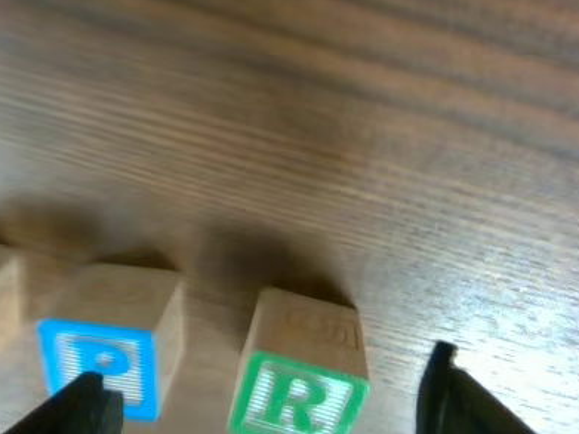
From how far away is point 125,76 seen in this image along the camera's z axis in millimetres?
121

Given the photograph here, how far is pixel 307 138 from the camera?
125 millimetres

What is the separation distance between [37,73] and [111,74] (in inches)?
0.81

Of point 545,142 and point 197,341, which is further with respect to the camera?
point 197,341

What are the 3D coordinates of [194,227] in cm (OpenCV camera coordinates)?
(-2.7, 0.3, 13.7)

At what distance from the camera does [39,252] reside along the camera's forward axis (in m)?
0.142

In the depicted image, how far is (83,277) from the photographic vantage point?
134mm

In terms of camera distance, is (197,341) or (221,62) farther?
(197,341)

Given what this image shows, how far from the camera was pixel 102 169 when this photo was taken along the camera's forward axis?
13.1cm

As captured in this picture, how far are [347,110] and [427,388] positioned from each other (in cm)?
6.7

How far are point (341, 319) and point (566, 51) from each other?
8.5 cm

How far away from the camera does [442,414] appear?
0.283 feet

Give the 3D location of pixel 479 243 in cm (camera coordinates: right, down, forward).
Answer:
(5.1, 0.7, 13.5)

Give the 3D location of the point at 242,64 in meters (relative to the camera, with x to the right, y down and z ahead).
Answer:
(-0.012, -0.038, 0.119)

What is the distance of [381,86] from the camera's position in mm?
120

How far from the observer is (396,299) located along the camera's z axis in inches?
5.62

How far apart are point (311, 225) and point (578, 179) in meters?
0.067

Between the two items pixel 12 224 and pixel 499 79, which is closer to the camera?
pixel 499 79

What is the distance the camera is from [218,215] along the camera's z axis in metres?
0.135

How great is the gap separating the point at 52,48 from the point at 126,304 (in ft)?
0.228

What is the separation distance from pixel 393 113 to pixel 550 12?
39 millimetres
